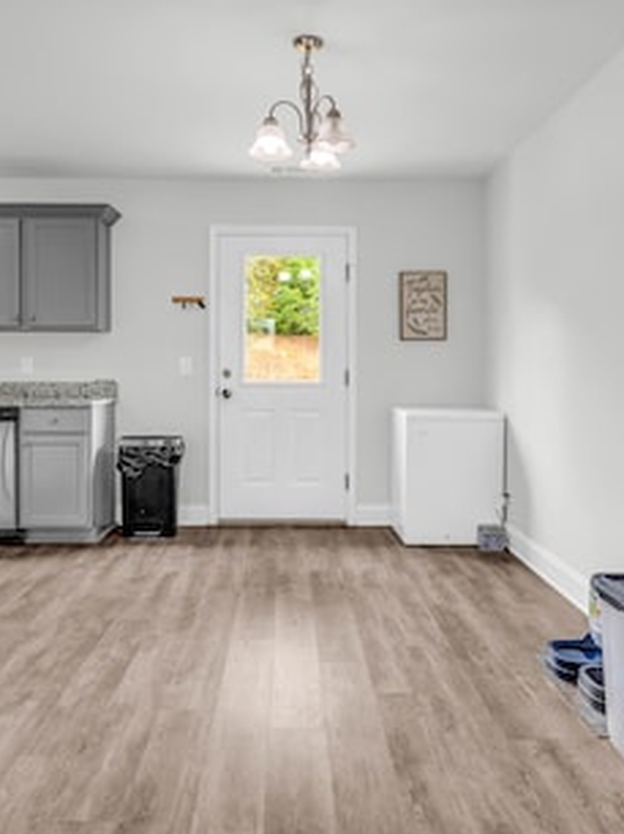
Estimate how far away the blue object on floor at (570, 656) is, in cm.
277.5
